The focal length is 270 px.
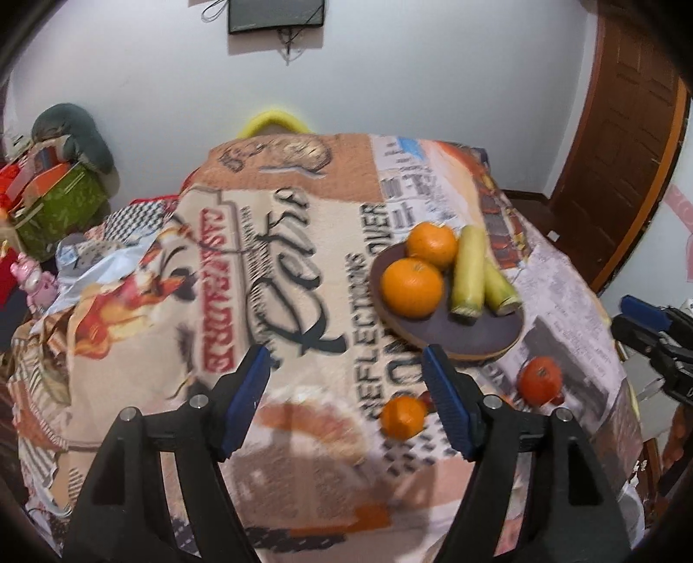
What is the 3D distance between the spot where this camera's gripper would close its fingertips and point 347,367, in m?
0.11

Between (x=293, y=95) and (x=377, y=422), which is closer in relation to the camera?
(x=377, y=422)

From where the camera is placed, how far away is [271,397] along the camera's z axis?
198mm

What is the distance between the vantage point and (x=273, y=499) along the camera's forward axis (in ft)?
0.47

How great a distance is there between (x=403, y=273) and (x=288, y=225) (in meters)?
0.17

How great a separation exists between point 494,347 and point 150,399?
34.4cm

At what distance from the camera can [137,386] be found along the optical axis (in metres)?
0.18

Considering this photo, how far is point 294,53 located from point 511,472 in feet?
4.30

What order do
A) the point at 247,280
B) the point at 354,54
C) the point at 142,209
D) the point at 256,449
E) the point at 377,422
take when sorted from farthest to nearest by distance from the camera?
the point at 354,54 → the point at 142,209 → the point at 247,280 → the point at 377,422 → the point at 256,449

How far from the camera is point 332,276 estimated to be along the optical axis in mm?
312

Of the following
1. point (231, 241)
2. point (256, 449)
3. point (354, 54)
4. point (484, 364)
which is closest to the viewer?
point (256, 449)

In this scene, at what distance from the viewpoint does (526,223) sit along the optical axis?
44.1cm

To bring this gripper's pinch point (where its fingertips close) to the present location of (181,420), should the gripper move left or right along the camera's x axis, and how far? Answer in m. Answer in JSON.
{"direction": "left", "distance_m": 0.050}

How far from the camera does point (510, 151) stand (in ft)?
4.63

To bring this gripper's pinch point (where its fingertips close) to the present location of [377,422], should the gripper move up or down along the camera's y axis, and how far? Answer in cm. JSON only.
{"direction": "down", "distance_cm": 8.6}

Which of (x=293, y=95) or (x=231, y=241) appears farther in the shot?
(x=293, y=95)

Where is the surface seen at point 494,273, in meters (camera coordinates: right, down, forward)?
(0.176, -0.006, 0.284)

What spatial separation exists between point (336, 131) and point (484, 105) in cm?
89.1

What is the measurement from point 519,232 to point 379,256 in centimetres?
29.6

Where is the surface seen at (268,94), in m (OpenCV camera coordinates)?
(-0.350, -0.824, 0.945)

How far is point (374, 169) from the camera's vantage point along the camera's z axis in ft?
1.60

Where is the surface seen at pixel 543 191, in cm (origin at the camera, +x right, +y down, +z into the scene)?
(169.2, -75.9, 174.8)

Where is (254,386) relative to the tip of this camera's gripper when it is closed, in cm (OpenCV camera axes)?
(-3.4, 0.4, -4.3)

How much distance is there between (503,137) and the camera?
132.1 cm

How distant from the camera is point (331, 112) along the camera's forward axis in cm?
108.3

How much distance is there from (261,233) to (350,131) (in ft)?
3.54
